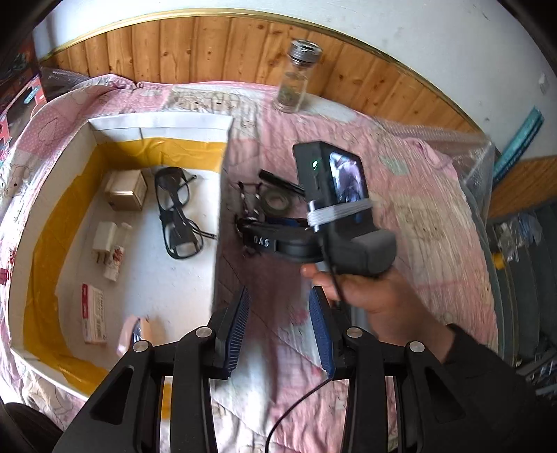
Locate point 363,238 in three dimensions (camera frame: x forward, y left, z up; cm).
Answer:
(15.4, -6.5, -0.2)

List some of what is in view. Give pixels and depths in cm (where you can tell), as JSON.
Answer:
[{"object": "white plug", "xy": [104, 240], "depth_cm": 21.6}, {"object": "small gold box", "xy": [125, 194], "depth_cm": 22.9}, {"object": "red-and-white carton", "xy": [93, 313]}, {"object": "open cardboard box", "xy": [156, 127], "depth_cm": 21.7}, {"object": "glass jar", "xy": [296, 80]}]

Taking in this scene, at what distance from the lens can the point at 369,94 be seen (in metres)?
0.472

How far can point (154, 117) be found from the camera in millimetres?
205

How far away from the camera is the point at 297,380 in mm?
222

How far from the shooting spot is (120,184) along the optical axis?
0.749 feet

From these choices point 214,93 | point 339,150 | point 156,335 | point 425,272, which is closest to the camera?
point 339,150

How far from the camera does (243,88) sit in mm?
450

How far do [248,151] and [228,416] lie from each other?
41.2 centimetres

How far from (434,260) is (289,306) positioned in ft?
1.116

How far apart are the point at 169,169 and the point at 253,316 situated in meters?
0.240

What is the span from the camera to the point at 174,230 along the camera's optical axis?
0.246 metres

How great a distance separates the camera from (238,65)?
41.5cm

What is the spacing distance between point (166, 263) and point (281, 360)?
189 millimetres

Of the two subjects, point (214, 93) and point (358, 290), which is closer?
point (358, 290)

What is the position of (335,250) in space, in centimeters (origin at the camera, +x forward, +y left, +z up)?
(15.8, -4.4, -1.1)

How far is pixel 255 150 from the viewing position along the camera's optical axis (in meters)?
0.373

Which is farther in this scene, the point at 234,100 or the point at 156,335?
the point at 234,100
